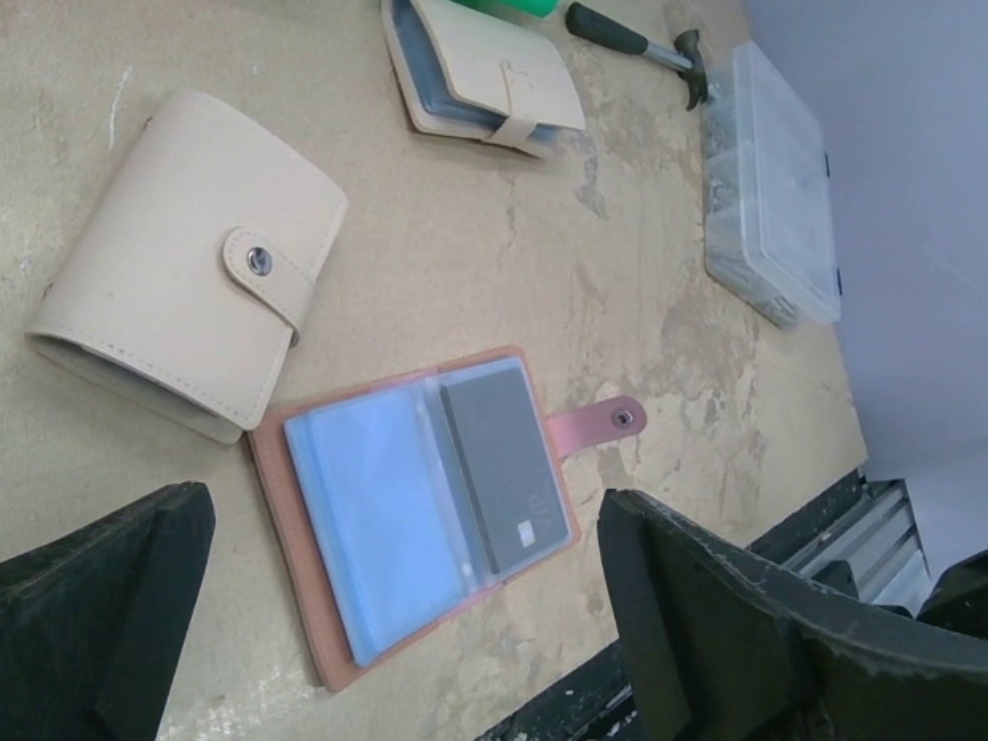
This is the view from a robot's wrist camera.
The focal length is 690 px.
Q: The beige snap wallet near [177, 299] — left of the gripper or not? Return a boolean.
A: true
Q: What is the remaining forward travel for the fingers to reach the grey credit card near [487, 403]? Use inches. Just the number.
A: 5.0
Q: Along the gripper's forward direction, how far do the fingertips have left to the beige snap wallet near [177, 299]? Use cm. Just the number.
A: 8.3
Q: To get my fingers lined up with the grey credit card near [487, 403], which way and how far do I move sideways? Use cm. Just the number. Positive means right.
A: 3.0
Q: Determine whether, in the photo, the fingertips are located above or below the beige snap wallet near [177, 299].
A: below
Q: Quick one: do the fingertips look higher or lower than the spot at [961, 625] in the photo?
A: higher
